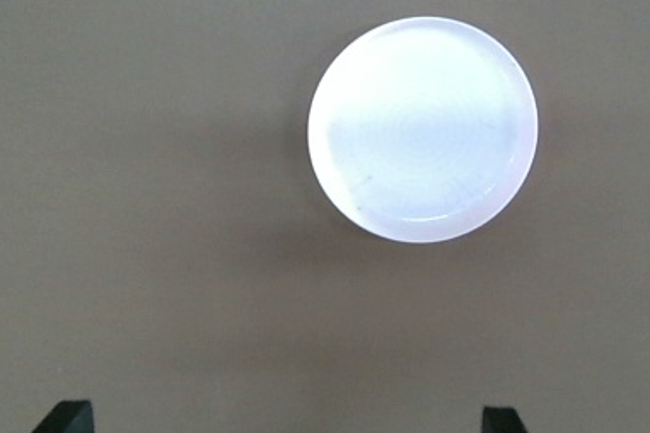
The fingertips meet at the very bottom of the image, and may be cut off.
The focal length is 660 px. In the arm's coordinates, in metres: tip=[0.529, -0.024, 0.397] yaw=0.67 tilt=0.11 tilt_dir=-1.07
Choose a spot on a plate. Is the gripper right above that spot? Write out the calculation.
Plate: at (422, 132)
Where the gripper would land: (327, 147)
Error right in the image: about 0.078 m
Error up in the image: about 0.011 m
Image right, in the arm's axes = (cos(yaw), sin(yaw)) = (cos(0.67), sin(0.67)) = (0.784, 0.621)
Image up, in the arm's axes = (-sin(yaw), cos(yaw)) = (-0.621, 0.784)
Move = error right * image right + error up * image up = 0.078 * (0.784, 0.621) + 0.011 * (-0.621, 0.784) = (0.054, 0.057) m
Target = tip + move = (0.529, -0.024) + (0.054, 0.057) = (0.583, 0.033) m
Distance to move = sqrt(0.054^2 + 0.057^2) = 0.079 m
Lined up (within 0.02 m)? 0.079 >= 0.02, so no
